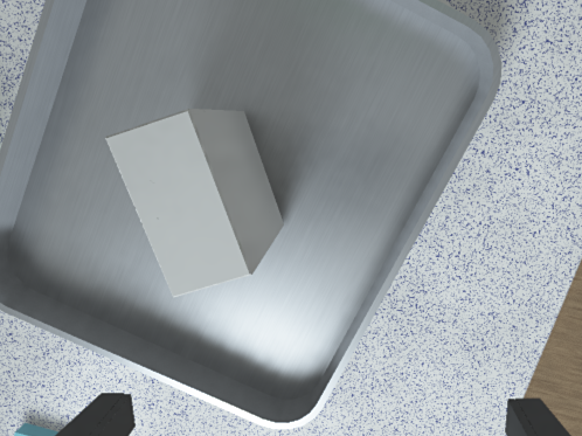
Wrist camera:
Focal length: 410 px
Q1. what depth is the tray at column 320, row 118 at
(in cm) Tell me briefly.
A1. 24.1 centimetres or so.

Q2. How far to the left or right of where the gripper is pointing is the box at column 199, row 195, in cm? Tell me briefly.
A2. Just about 5.3 centimetres to the left.

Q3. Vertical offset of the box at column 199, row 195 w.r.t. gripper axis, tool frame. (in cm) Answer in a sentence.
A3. Nudge it 4.5 centimetres up.

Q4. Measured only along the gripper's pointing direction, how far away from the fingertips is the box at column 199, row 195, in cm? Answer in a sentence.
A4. I'd say 6.6 centimetres.

